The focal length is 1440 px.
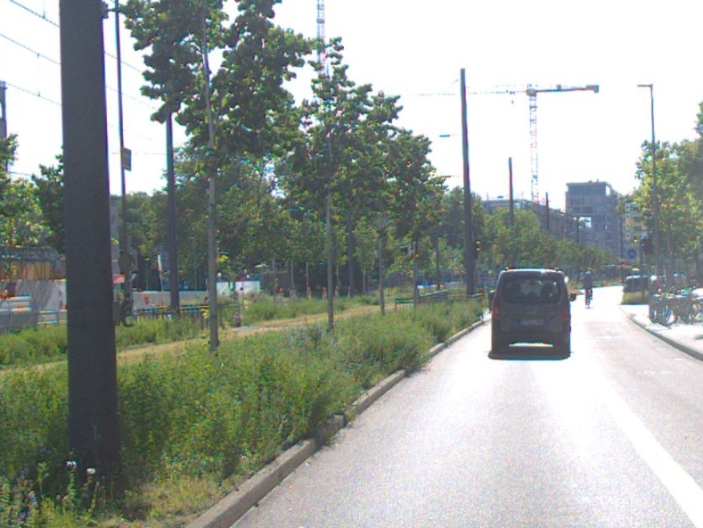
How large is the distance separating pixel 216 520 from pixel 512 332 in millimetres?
22519

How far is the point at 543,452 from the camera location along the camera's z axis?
508 inches

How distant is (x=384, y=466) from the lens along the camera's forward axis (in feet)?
39.7

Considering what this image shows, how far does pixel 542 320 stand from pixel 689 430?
16.3m

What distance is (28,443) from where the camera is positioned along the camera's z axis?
11.6 metres

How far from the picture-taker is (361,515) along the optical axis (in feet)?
31.7

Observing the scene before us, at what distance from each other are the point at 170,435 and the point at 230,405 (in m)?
0.54

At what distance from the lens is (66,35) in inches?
419

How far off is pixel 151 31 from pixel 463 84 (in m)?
43.9

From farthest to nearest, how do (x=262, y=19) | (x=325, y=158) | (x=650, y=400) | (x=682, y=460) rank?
(x=325, y=158)
(x=650, y=400)
(x=262, y=19)
(x=682, y=460)

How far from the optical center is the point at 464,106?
194 feet

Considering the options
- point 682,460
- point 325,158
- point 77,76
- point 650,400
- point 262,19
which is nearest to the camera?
point 77,76

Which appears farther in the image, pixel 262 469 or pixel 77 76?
pixel 262 469

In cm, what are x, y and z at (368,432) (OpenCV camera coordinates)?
(18, 167, 1512)

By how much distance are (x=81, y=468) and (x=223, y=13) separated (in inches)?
278

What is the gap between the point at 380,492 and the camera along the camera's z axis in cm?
1069

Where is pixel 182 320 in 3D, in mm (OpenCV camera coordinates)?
(-5543, 1783, 48768)

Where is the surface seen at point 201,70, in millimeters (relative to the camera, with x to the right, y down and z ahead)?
(-1598, -1997, 15935)

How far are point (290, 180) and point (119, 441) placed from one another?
15312 mm

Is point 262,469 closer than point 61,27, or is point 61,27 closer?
point 61,27

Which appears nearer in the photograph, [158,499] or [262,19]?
[158,499]

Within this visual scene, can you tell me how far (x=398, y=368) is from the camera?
2347 cm

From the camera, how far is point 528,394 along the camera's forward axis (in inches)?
772
